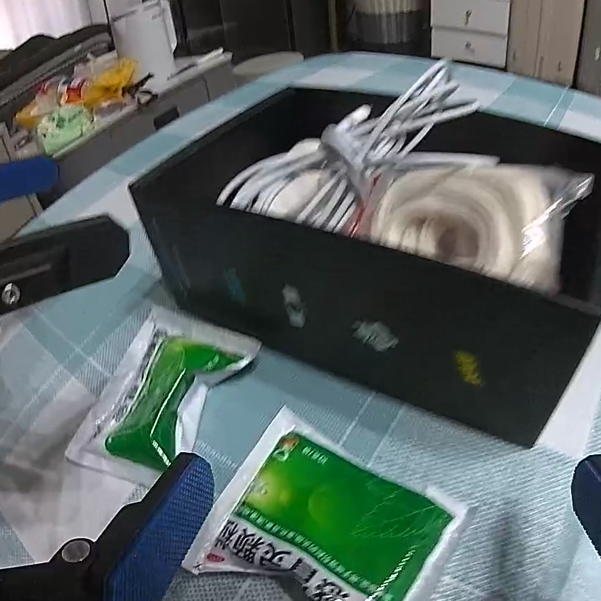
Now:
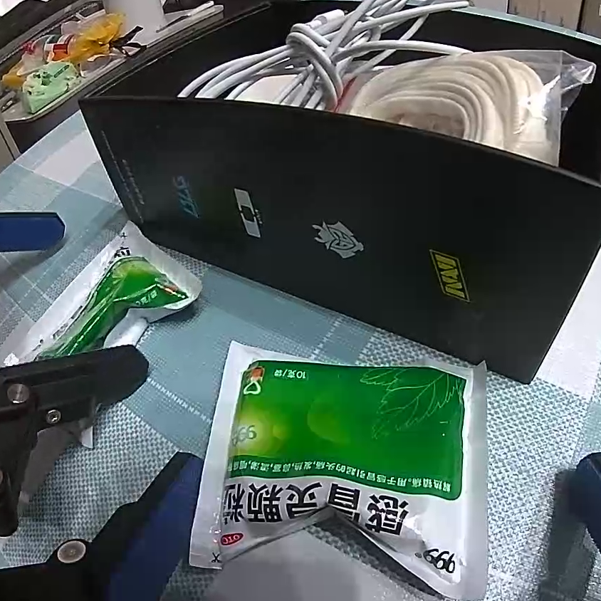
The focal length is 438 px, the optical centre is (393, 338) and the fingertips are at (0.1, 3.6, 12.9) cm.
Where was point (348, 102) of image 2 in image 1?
[376, 202]
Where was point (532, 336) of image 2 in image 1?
[533, 413]
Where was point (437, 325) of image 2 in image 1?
[457, 403]
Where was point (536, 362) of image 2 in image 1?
[536, 433]
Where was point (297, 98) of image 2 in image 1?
[331, 201]
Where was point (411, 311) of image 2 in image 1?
[435, 392]
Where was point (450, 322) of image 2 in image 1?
[468, 401]
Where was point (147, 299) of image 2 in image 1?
[209, 367]
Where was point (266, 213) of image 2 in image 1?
[309, 309]
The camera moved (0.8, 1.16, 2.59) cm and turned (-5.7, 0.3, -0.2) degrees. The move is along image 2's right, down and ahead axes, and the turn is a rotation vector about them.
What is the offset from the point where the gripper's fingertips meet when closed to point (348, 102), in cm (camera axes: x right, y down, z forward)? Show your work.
Match in image 1: (376, 202)
Lens distortion: too large to triangulate
Estimated depth: about 13.3 cm
Right of the camera: about -1.5 cm
Down from the camera: about -8.0 cm
From the fingertips = (right, down, depth) - fingertips = (-1.5, -8.0, 13.3) - (0.1, 3.6, 12.9) = (-1.6, -11.6, 0.4) cm
Would closing now pinch that exact spot? no
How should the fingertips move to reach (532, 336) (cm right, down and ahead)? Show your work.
Match in image 1: (533, 413)
Lens distortion: too large to triangulate
Estimated depth: about 11.3 cm
Right of the camera = (x - centre x) * depth / focal length = (532 - 393) * 11.3 / 438 = 3.6 cm
Down from the camera = (y - centre y) * depth / focal length = (336 - 338) * 11.3 / 438 = -0.1 cm
From the fingertips = (right, down, depth) - fingertips = (3.6, -0.1, 11.3) - (0.1, 3.6, 12.9) = (3.5, -3.7, -1.6) cm
Would closing now pinch that exact spot? no
